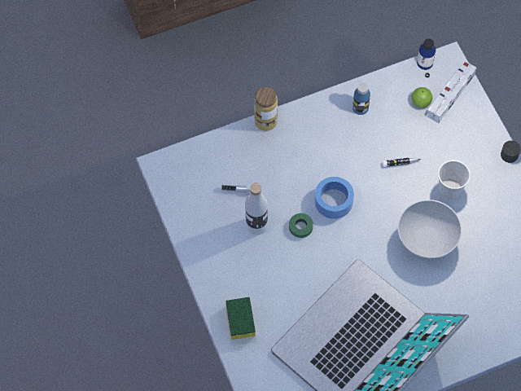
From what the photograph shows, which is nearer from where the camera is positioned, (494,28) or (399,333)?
(399,333)

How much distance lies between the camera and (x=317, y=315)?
3.57m

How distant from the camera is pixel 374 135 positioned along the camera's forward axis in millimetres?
3827

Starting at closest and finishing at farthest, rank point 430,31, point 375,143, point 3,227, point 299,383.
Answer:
point 299,383 < point 375,143 < point 3,227 < point 430,31

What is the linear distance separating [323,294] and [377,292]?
14.4 centimetres

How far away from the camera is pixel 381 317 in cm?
356.9

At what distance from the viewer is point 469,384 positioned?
14.480 ft

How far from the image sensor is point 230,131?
3.84m

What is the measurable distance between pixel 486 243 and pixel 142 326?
135.6 centimetres

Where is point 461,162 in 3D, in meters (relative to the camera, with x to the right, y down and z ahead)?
(0.554, -0.091, 3.686)

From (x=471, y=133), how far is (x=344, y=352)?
2.507 feet

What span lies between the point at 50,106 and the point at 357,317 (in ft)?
5.89

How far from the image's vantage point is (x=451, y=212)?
3.65 m

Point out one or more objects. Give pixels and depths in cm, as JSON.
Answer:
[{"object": "bowl", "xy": [429, 229], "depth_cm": 369.1}]

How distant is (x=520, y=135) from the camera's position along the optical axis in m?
4.82

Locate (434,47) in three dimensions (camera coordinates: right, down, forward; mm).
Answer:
(500, -425, 3853)

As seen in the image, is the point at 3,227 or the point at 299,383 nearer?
the point at 299,383

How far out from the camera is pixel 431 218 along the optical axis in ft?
12.12
